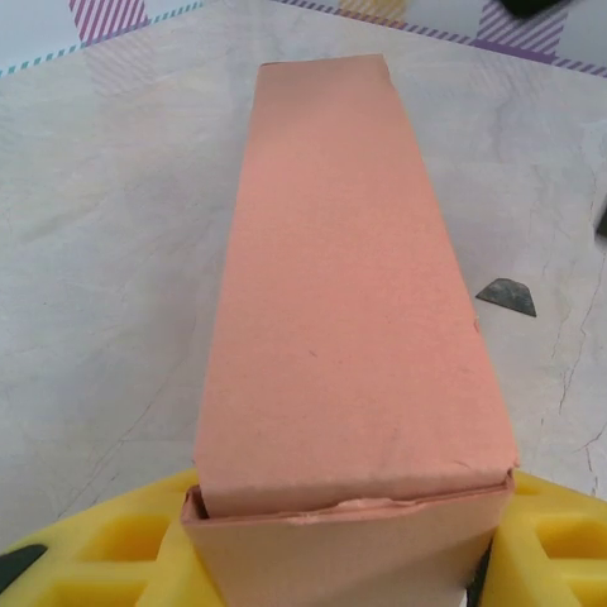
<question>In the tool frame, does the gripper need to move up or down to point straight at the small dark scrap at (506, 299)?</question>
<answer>Move the gripper down.</answer>
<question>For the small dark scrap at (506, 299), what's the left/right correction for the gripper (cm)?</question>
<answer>Best guess: 7.4 cm to the right.</answer>
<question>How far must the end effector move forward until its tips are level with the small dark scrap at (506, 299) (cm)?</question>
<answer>That'd be 14.7 cm.</answer>
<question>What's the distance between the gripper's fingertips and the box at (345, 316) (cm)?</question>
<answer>roughly 3.7 cm</answer>
